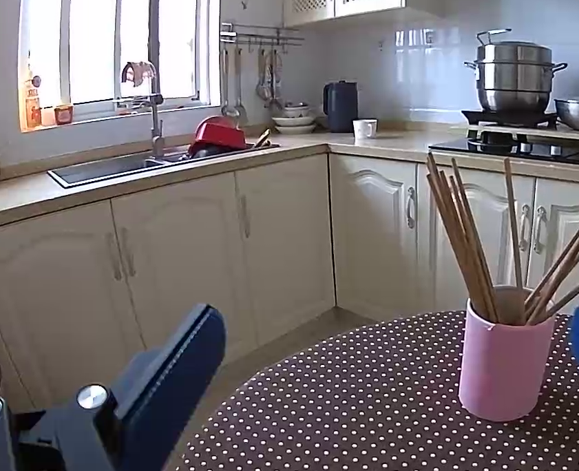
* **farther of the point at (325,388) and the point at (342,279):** the point at (342,279)
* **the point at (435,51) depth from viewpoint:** 1.59m
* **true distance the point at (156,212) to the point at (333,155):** 0.70m
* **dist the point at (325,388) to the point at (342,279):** 1.30m
